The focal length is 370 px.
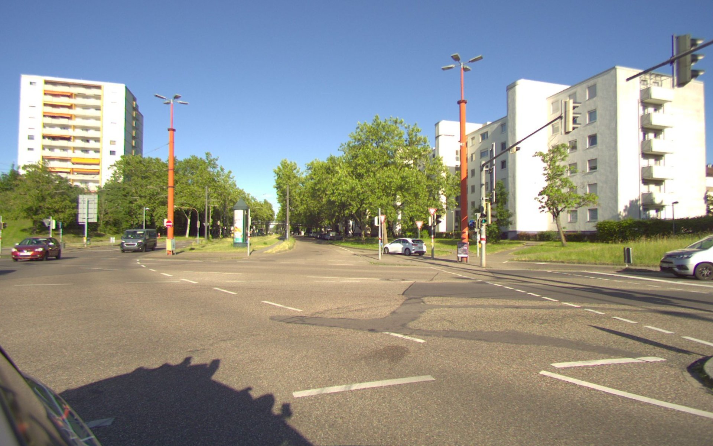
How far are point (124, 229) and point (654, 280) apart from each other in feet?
285

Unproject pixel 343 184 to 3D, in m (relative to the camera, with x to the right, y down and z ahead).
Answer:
(-0.93, -4.46, 45.49)

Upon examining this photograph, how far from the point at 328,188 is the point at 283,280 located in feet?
115

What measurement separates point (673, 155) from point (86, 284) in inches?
2139

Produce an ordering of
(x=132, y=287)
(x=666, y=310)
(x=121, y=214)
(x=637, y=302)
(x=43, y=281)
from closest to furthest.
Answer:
(x=666, y=310)
(x=637, y=302)
(x=132, y=287)
(x=43, y=281)
(x=121, y=214)

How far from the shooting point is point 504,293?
33.0 ft

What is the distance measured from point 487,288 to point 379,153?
3768 cm

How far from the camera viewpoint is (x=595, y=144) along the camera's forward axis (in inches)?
1640

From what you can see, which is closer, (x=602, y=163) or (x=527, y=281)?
(x=527, y=281)

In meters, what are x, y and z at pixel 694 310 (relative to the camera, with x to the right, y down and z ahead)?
(7.03, 1.76, 7.57)

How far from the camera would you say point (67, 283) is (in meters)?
13.0

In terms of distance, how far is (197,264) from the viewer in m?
24.7

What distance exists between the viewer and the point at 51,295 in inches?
395

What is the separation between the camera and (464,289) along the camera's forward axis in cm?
1101

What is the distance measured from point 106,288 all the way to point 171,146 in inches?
855

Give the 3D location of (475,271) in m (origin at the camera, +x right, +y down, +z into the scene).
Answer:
(6.60, 2.54, 19.59)

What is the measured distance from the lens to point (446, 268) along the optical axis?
21.7 metres

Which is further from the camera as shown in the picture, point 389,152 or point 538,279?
point 389,152

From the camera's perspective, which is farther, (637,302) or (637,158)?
(637,158)

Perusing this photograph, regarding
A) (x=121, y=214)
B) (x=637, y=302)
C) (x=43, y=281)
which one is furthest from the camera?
(x=121, y=214)

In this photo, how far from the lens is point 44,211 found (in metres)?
56.5

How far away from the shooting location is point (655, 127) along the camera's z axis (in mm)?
39338

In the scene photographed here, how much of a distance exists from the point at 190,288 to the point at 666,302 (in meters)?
12.7
